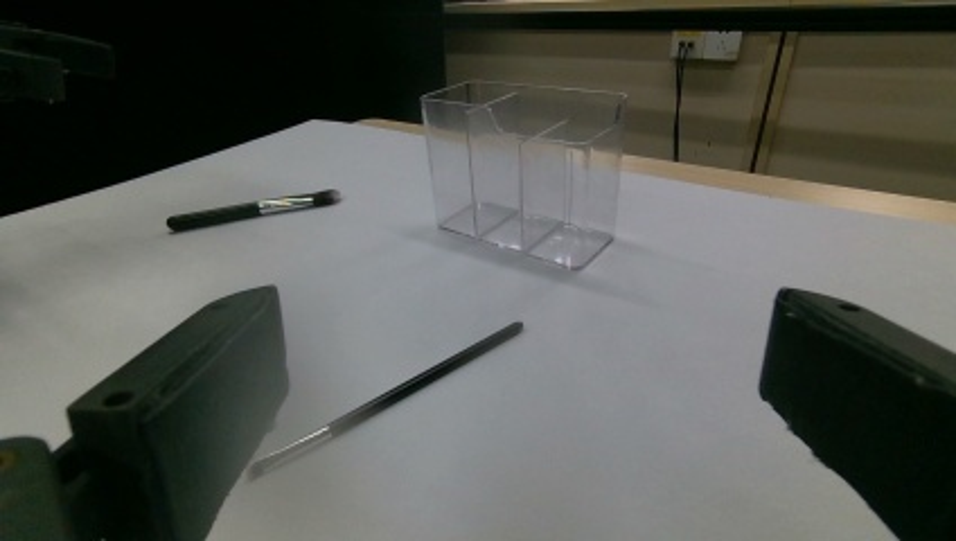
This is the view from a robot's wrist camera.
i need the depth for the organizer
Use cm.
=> Approx. 29.5 centimetres
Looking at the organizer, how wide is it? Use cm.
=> Approx. 13.2 centimetres
